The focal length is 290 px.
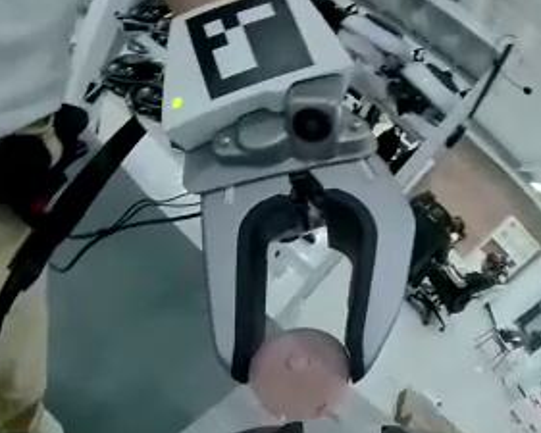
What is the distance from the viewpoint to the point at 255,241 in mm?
156

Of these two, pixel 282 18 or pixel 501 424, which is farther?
pixel 501 424

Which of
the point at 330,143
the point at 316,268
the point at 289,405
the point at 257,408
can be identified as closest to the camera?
the point at 289,405

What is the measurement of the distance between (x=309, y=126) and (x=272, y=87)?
0.078 ft

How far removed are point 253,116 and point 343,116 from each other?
4.4 cm

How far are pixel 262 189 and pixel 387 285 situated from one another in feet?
0.251

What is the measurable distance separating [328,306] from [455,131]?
1805mm

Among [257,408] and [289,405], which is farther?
[257,408]

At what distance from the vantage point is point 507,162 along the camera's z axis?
13.768ft

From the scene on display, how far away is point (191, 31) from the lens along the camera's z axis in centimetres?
14.3

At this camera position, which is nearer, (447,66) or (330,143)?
(330,143)

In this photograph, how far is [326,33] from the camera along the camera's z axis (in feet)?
0.436

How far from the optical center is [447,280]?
111.29 inches

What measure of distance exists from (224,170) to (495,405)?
389.8 centimetres

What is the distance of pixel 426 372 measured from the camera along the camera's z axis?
212.5cm

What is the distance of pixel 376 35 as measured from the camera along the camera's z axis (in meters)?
1.020

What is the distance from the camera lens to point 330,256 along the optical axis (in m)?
1.248

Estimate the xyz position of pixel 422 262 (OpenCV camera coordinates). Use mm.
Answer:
(1502, 420, 2598)

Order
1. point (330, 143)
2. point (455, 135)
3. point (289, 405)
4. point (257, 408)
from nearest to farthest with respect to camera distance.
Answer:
point (289, 405) → point (330, 143) → point (257, 408) → point (455, 135)

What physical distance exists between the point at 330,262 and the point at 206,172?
1157mm

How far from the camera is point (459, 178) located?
4758mm

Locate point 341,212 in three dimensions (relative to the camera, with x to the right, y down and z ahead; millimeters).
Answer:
(36, -3, 149)

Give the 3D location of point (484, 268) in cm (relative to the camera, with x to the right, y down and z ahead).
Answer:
(245.8, 51.4, 274.6)
